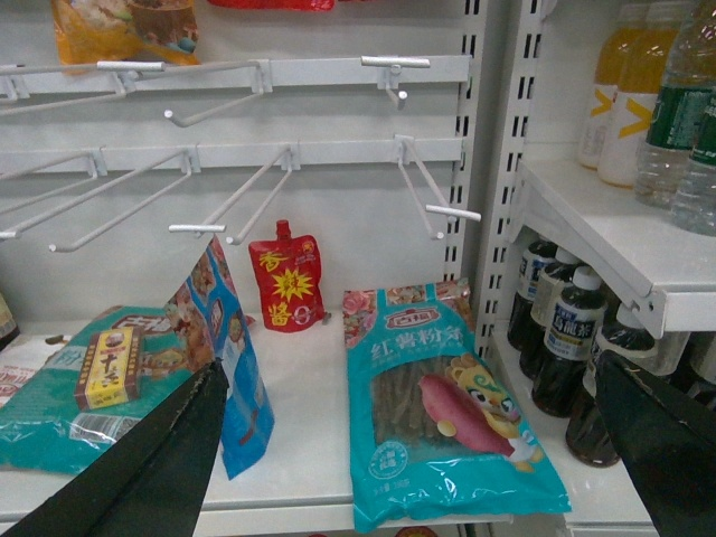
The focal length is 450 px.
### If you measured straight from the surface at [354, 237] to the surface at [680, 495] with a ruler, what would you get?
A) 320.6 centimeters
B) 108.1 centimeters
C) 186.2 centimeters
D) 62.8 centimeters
D

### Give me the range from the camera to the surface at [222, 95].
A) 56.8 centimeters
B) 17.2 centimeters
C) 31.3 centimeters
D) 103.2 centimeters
A

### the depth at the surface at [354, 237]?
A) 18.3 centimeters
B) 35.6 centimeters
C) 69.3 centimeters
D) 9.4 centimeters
C

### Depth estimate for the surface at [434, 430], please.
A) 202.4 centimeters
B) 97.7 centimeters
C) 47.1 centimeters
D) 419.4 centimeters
C

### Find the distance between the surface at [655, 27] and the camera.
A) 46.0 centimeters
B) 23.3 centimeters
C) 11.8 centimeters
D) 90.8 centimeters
A

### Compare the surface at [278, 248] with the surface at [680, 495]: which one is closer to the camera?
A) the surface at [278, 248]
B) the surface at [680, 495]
B

